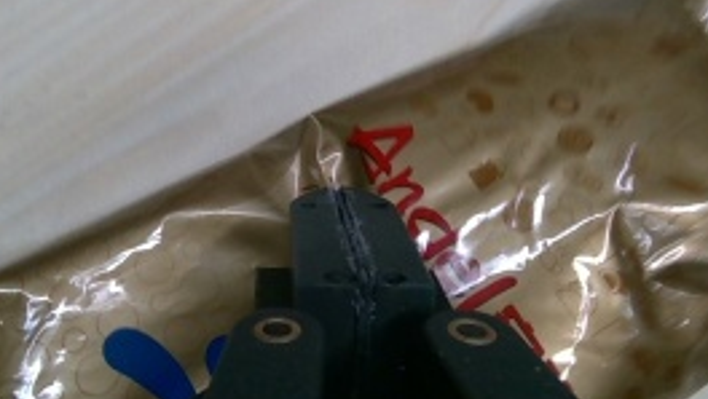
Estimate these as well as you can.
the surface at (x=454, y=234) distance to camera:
12.2 cm
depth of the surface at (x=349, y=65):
15.0 cm
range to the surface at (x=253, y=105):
14.3 cm
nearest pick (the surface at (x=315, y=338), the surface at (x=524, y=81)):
the surface at (x=315, y=338)
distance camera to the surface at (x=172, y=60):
14.4 cm
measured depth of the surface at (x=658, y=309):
12.4 cm
